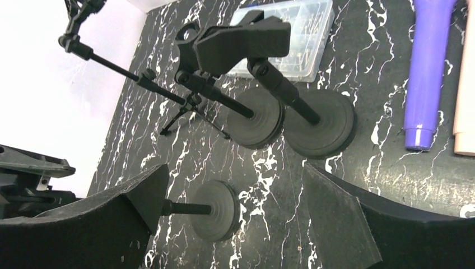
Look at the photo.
<question>Which side edge of the frame is the plain purple microphone at <437, 31> farthest from: left or right? Answer in JSON.</question>
<answer>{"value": "left"}</answer>
<question>Sliding the black clip stand at <78, 11> straight sideways out of the frame, which way is the longer trip, right or left? Answer in JSON.</question>
<answer>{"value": "right"}</answer>
